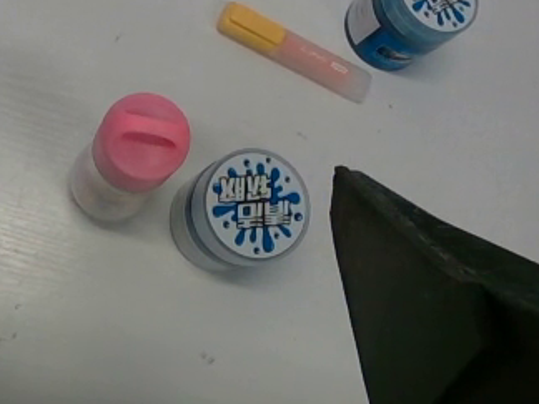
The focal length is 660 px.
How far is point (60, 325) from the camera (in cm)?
37.6
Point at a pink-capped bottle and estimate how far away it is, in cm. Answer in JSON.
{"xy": [140, 143], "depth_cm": 28.9}
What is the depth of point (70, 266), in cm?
38.7
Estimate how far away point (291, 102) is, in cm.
45.8
